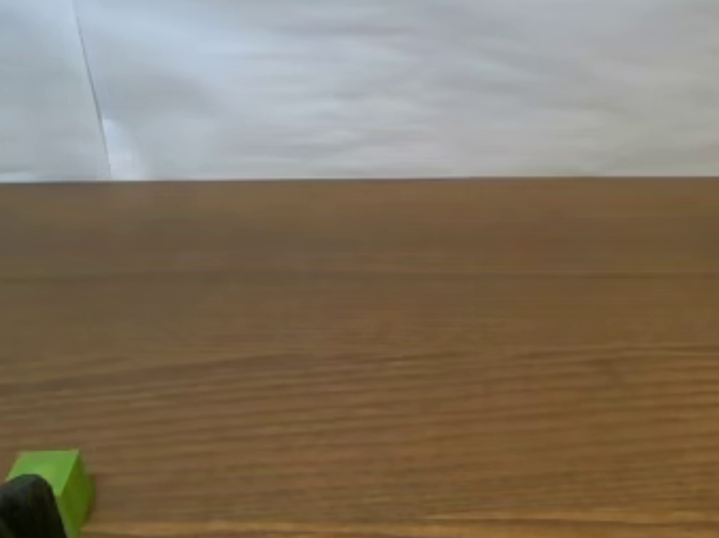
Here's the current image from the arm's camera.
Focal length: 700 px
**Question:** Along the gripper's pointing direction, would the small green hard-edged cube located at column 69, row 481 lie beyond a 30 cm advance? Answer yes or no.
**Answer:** No.

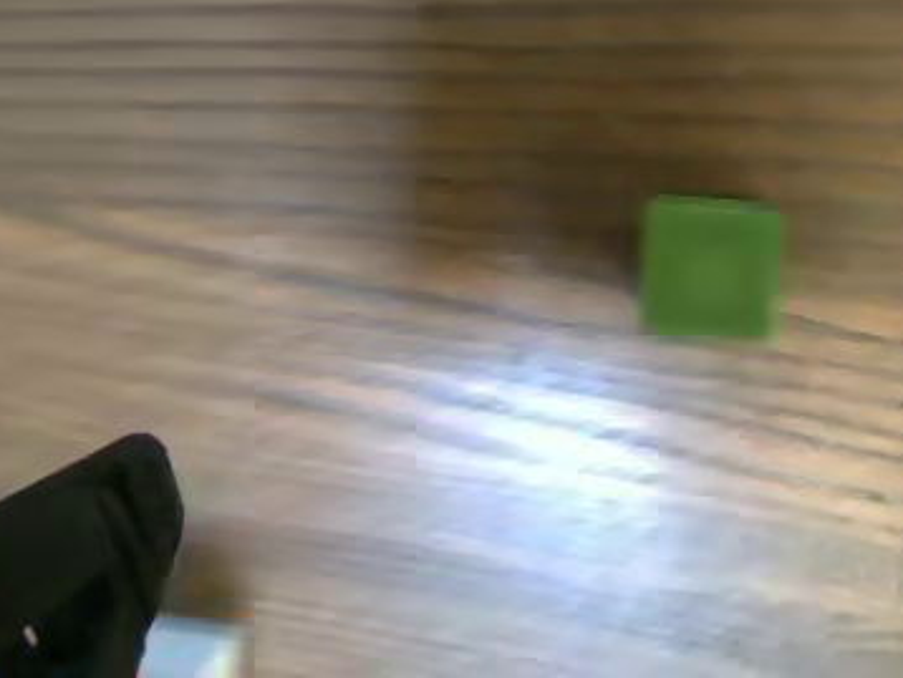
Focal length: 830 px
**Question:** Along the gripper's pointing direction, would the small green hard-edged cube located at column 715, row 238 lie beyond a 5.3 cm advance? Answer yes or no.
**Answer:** Yes.

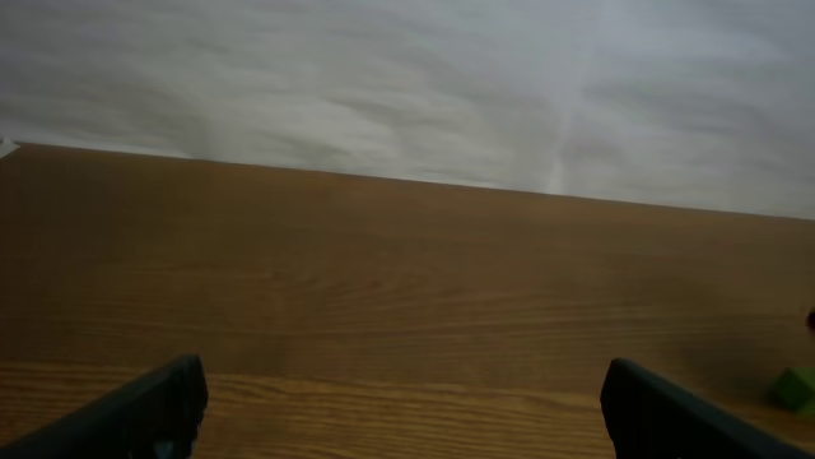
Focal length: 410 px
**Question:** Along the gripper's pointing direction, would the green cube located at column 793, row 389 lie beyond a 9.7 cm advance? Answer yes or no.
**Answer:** Yes.

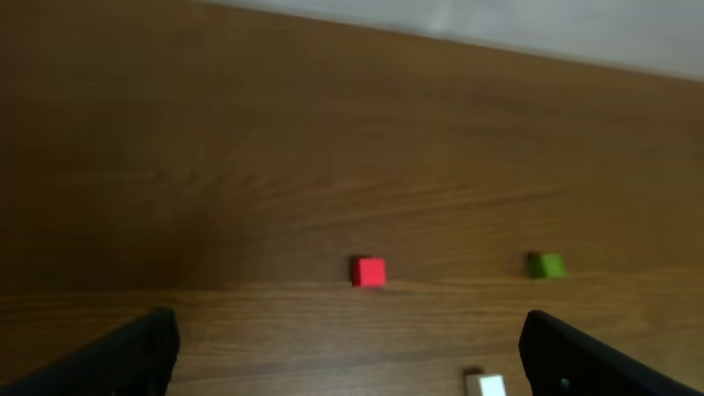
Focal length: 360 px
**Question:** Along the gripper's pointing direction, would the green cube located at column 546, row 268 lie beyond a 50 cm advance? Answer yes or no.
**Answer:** No.

